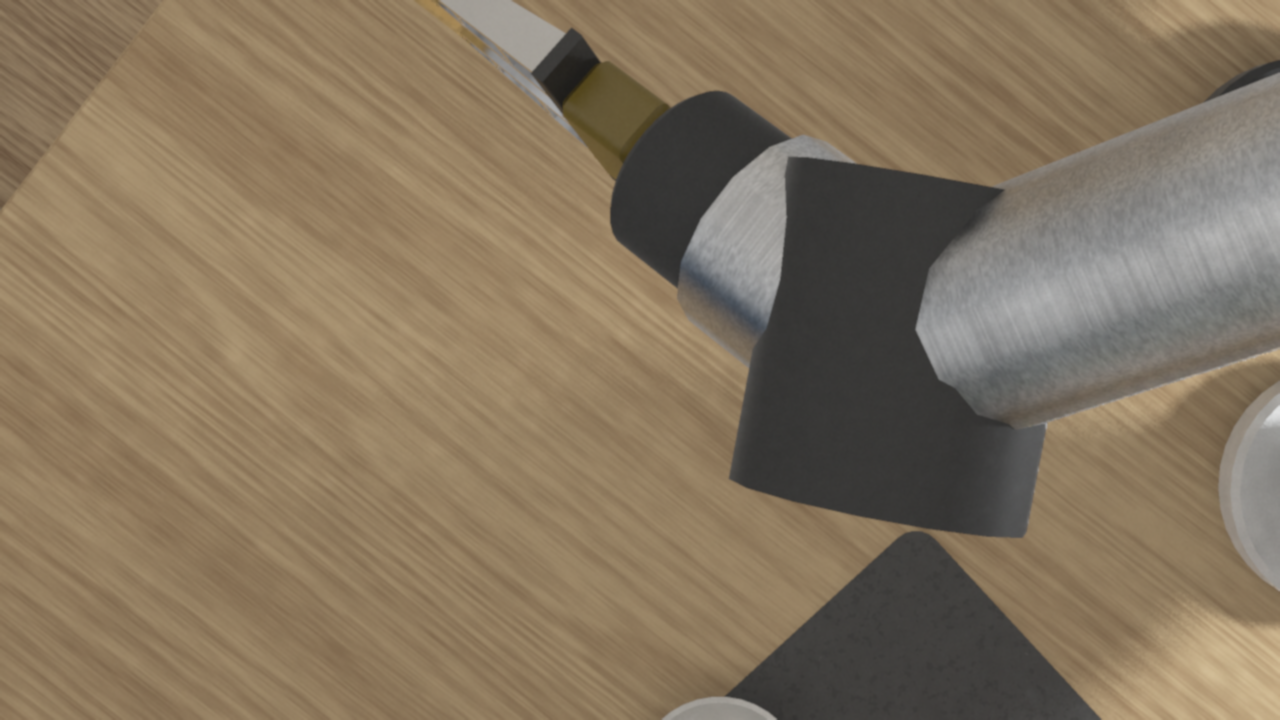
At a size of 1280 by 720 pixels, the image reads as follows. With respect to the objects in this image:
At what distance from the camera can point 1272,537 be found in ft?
4.173

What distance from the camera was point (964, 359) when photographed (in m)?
0.770

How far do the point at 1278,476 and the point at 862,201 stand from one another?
1.842 ft

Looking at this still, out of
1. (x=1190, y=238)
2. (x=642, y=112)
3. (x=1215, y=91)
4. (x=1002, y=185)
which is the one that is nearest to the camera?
(x=1190, y=238)

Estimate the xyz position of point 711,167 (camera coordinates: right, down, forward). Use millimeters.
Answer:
(24, -64, 835)

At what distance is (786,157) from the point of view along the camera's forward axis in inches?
32.57

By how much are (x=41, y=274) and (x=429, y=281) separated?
0.663ft

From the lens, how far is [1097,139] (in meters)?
1.298

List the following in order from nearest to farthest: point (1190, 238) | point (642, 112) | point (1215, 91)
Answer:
point (1190, 238)
point (642, 112)
point (1215, 91)

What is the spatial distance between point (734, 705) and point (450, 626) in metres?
0.154

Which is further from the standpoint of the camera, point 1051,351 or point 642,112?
point 642,112

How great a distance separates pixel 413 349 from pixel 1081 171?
24.06 inches

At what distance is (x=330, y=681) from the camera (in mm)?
1313

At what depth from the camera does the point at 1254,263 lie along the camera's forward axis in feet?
2.310

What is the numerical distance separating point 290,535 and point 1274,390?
51.5cm

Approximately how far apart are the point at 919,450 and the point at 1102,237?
92 mm

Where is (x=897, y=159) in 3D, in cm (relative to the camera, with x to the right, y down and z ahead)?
(13.4, -10.4, 129.8)

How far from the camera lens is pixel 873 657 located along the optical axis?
1310 mm

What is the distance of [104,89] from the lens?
1298 mm

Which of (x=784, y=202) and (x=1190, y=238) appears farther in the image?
(x=784, y=202)

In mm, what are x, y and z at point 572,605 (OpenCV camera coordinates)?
(-35, 128, 1310)

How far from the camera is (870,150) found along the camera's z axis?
1.298 metres

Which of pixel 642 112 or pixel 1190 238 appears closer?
pixel 1190 238
